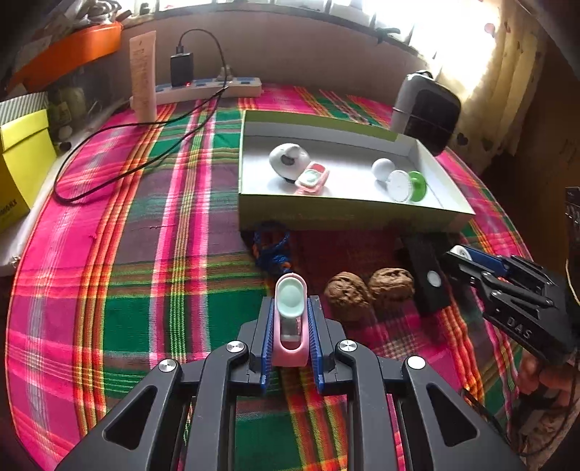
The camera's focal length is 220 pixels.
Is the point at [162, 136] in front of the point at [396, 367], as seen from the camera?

no

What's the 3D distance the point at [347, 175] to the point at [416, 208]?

Measured point to point, the point at [347, 175] and the point at [416, 208] are 8.6 cm apart.

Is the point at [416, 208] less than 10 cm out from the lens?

no

